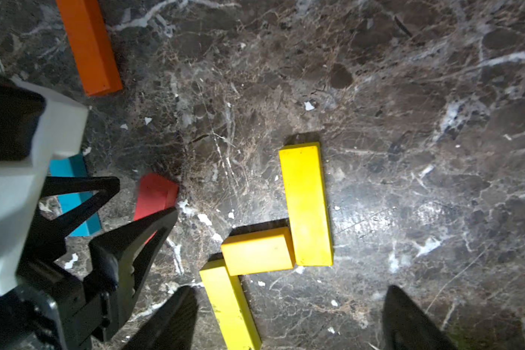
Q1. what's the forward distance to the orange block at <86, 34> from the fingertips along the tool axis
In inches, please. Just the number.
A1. 6.7

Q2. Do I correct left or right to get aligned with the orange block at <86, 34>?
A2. left

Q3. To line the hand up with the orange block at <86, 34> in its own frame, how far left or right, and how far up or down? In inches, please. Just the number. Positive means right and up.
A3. [-6.8, 3.0]

